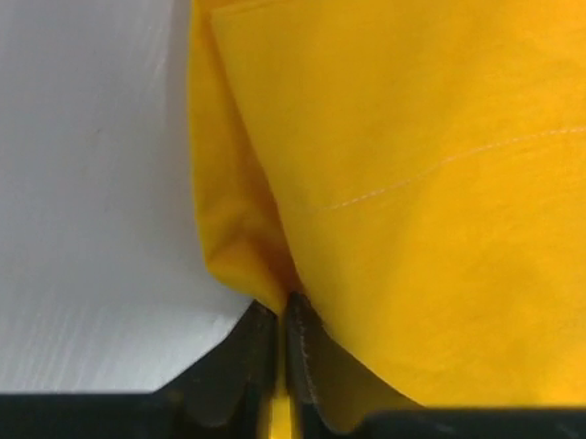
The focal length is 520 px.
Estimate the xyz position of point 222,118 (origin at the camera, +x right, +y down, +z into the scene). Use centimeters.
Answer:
(-1.6, -2.3, 11.8)

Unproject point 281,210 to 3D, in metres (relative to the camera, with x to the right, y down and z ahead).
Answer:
(-0.003, -0.002, 0.130)

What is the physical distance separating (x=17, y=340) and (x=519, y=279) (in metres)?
0.144

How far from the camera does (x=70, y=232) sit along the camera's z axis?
11.9 centimetres

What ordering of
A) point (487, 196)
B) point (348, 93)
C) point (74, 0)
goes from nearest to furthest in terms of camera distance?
1. point (74, 0)
2. point (348, 93)
3. point (487, 196)

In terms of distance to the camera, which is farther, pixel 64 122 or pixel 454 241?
pixel 454 241

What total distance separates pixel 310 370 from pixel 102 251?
0.207 ft

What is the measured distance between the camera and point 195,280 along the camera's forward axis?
135 millimetres

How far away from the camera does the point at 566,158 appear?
0.483 ft

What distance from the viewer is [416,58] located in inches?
4.90

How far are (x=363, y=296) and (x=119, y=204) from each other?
7.0cm

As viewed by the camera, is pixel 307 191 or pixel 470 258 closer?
pixel 307 191

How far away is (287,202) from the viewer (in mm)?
129

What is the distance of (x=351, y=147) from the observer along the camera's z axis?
0.128m

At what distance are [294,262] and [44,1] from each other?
0.080 metres

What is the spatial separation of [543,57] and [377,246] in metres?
0.063

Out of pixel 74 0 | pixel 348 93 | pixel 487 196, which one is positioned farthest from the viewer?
pixel 487 196

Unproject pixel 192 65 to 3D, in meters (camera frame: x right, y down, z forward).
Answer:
(-0.022, -0.033, 0.111)

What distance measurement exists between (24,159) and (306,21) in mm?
68

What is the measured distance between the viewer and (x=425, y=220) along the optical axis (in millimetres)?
142

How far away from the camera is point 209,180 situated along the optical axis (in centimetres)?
12.2

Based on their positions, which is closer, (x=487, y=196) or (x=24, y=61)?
(x=24, y=61)

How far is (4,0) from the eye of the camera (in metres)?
0.097
